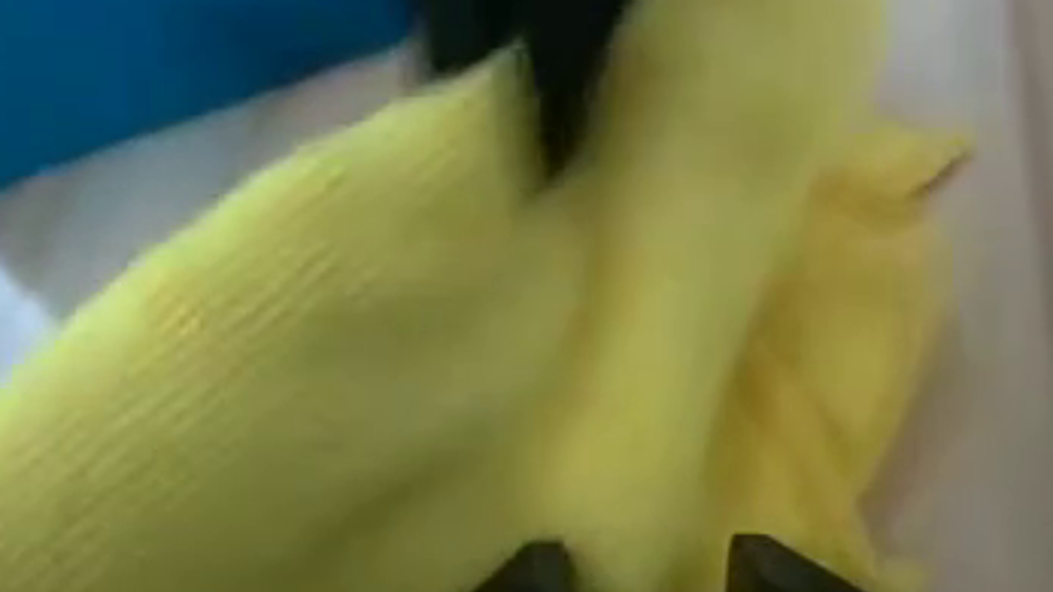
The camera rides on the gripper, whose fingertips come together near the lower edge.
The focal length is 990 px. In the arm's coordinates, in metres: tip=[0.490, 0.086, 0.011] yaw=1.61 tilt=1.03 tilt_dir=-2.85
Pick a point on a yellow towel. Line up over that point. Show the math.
Yellow towel: pixel (638, 475)
Spot straight below the gripper: (640, 582)
Error right in the image ≈ 0.004 m
Error up in the image ≈ 0.008 m
Image right, in the arm's axes = (cos(yaw), sin(yaw)) = (cos(1.61), sin(1.61)) = (-0.039, 0.999)
Image up, in the arm's axes = (-sin(yaw), cos(yaw)) = (-0.999, -0.039)
Move = error right × image right + error up × image up = 0.004 × (-0.039, 0.999) + 0.008 × (-0.999, -0.039) = (-0.008, 0.004) m
Target = tip + move = (0.490, 0.086) + (-0.008, 0.004) = (0.482, 0.090) m
Length of the move = √((-0.008)² + 0.004²) = 0.009 m
Lined up before moving (within 0.02 m)? 0.009 < 0.02, so yes
